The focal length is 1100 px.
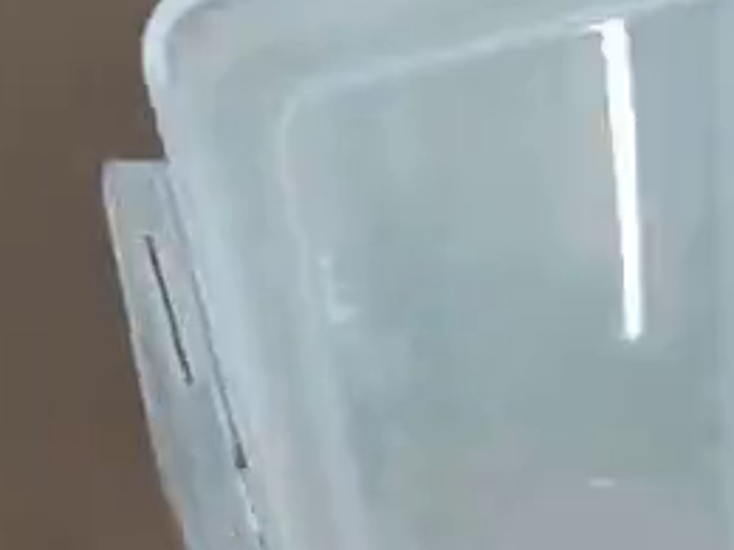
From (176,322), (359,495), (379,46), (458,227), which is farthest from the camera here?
(176,322)

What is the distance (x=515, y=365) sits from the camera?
0.992 feet

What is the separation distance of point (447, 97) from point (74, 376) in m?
0.225

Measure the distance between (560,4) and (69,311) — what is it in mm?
235

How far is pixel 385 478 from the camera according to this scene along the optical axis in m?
0.309

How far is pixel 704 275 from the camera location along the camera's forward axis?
296mm

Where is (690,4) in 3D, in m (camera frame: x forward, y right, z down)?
(0.255, 0.075, -0.063)

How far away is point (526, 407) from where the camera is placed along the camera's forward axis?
0.311 m

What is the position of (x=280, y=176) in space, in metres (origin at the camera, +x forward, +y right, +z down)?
(0.256, -0.020, -0.023)

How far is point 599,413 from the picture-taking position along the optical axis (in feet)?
1.043

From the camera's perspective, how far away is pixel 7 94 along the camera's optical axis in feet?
1.240

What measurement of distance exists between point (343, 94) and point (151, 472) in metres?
0.241

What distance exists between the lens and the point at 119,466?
440mm

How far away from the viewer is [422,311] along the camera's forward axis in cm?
28.6

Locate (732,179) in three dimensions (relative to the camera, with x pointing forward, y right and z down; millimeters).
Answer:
(280, 95, -25)

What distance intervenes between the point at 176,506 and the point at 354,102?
0.251m

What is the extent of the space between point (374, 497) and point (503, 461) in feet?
0.132

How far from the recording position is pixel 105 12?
36.9cm

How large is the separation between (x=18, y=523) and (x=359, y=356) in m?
0.229

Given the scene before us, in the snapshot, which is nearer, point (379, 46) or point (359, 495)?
point (379, 46)

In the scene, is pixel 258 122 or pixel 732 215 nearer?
pixel 258 122

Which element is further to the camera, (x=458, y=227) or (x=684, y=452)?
(x=684, y=452)

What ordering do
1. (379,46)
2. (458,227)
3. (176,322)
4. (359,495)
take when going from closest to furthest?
1. (379,46)
2. (458,227)
3. (359,495)
4. (176,322)
